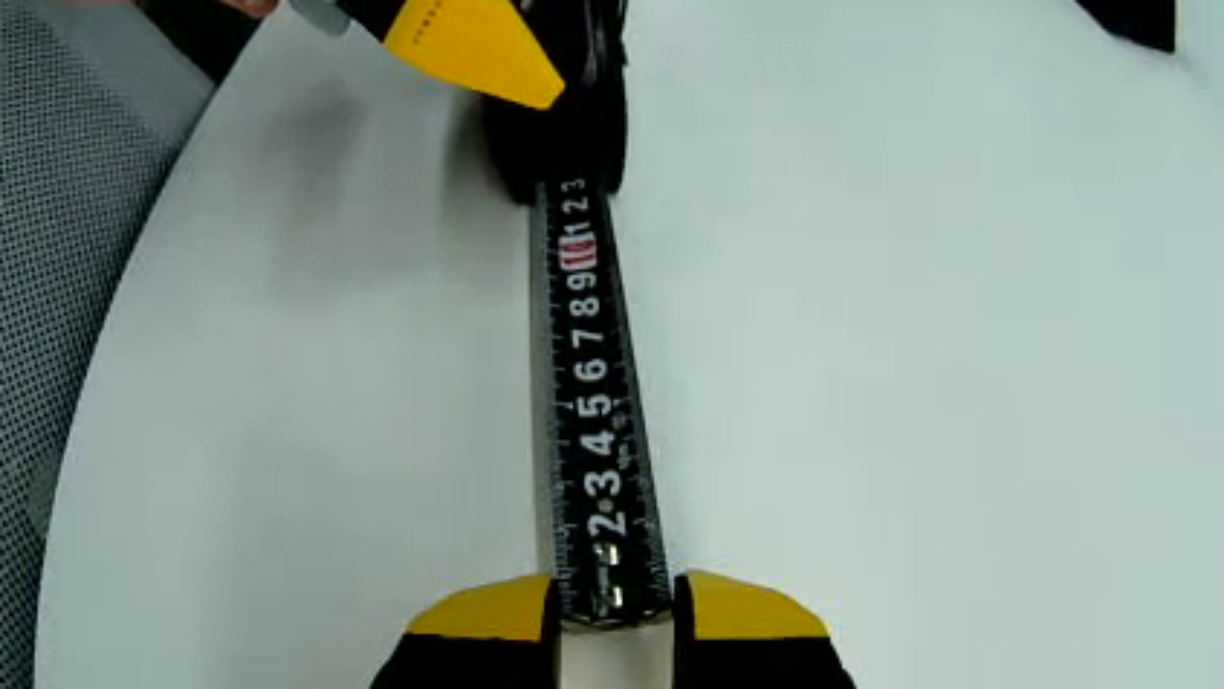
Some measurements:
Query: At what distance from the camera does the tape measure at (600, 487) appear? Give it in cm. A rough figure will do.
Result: around 12 centimetres
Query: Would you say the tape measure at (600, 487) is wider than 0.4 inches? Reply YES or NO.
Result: YES
